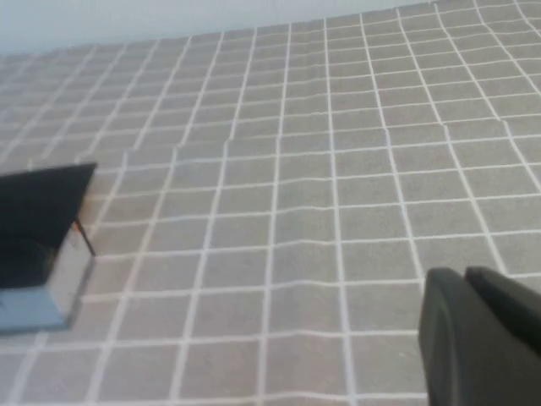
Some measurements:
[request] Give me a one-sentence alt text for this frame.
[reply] A tiled surface with pale grout lines, a dark-topped boxy object at the left edge and a dark shape at the lower right.
[request] Estimate the camera's range to the spot at pixel column 290, row 165. No need to be exact.
[reply] 444 mm.
[request] So how far away from us is the spot at pixel column 38, row 199 in this picture? No need to be exact.
[reply] 379 mm.
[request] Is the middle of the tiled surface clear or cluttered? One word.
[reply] Clear
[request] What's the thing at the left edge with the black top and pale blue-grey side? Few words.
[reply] Box-like object, exact type unclear
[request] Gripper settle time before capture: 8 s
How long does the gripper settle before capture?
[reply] It settles for 8 seconds before capture.
